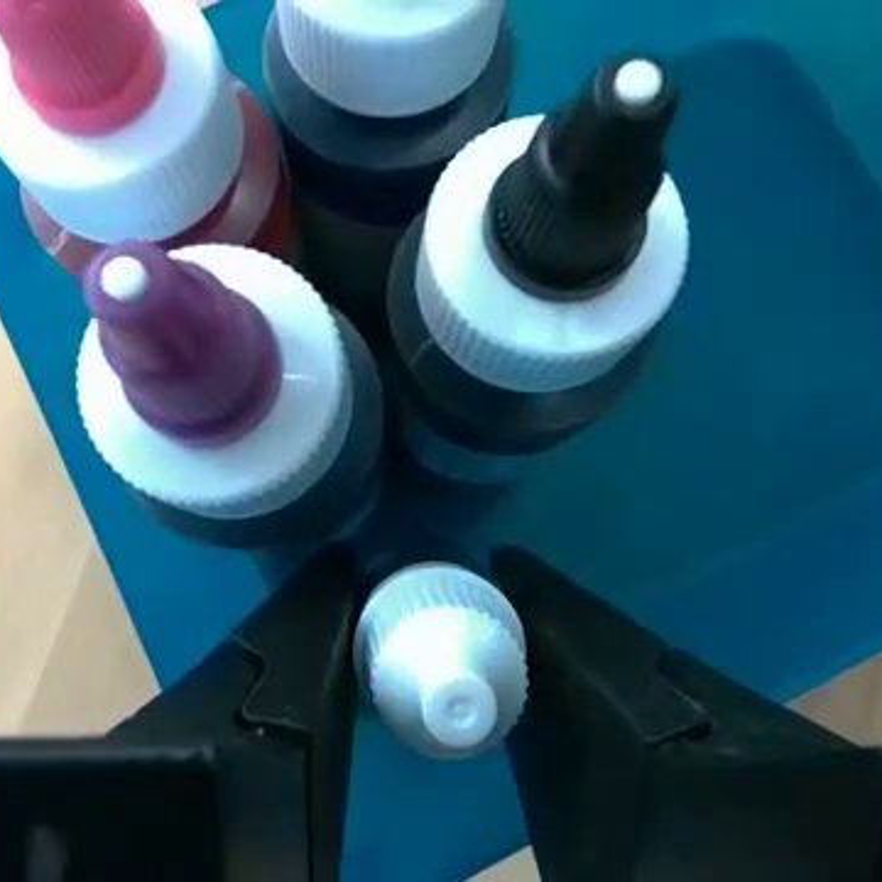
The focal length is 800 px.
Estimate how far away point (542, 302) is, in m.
0.082
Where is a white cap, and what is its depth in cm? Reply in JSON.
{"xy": [439, 635], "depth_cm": 7.8}
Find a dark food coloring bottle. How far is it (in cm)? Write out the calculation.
Position in the image: (542, 253)
Edge pixels: (428, 211), (655, 321)
Size in pixels = sqrt((655 - 428)^2 + (321 - 211)^2) = 252 px
Physical size ≈ 2.6 cm
Distance = focal length * physical size / size in pixels = 800 * 2.6 / 252 = 8.3 cm
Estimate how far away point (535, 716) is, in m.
0.088
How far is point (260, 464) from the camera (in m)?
0.081
